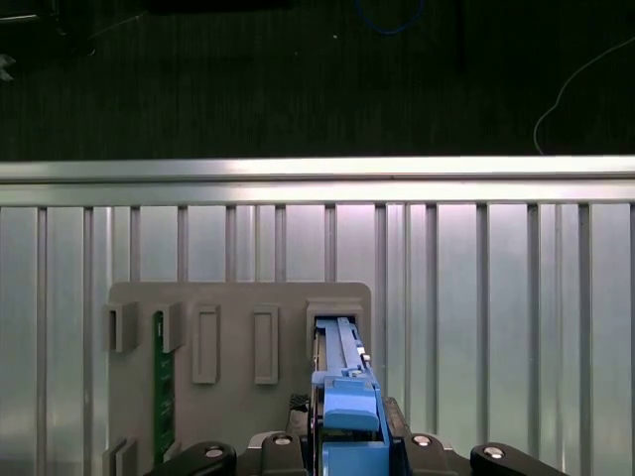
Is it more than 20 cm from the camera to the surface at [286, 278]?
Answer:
Yes
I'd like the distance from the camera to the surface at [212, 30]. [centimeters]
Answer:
~109.8 cm
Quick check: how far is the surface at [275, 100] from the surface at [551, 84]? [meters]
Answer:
~0.765 m
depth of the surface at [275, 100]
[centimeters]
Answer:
~109.0 cm
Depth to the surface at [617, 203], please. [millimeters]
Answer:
~303 mm
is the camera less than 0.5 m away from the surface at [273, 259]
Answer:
Yes
